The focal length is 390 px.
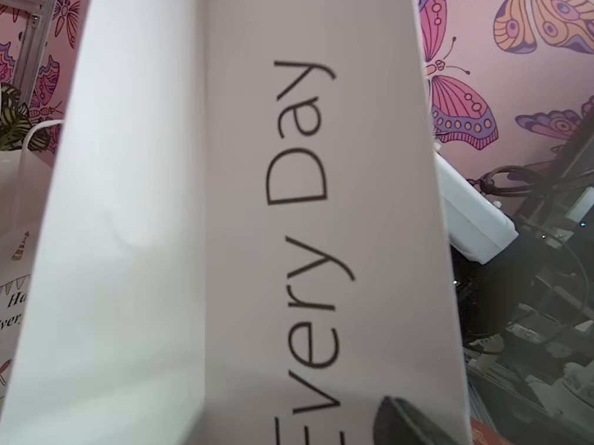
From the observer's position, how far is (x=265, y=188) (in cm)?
11.9

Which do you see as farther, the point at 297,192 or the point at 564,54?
the point at 564,54

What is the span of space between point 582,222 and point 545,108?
0.675 ft

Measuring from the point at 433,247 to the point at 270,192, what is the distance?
0.141ft

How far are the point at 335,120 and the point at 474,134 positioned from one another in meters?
0.694

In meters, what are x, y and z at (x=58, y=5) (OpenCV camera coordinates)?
(-0.499, -0.434, 0.717)

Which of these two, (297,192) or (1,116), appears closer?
(297,192)

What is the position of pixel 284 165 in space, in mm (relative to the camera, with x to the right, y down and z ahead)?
(-5, -16, 118)

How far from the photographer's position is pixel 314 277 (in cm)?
11.5

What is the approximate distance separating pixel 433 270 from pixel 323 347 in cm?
3.3

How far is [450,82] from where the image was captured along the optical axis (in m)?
0.727

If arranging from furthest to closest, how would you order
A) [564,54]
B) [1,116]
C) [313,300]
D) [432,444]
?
[564,54] > [1,116] > [313,300] > [432,444]

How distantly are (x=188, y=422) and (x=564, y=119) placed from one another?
777 millimetres

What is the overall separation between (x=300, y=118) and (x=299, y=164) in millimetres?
12

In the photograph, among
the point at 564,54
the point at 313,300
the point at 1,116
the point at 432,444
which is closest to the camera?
the point at 432,444

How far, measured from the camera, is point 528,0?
691 millimetres

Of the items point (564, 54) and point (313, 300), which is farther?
point (564, 54)

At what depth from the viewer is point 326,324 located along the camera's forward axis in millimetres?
114

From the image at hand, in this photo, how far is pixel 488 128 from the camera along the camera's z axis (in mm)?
742

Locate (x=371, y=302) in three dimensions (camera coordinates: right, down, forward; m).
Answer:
(0.017, 0.019, 0.111)

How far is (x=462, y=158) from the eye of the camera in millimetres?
757

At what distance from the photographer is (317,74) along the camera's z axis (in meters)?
0.117

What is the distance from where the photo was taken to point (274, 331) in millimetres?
117
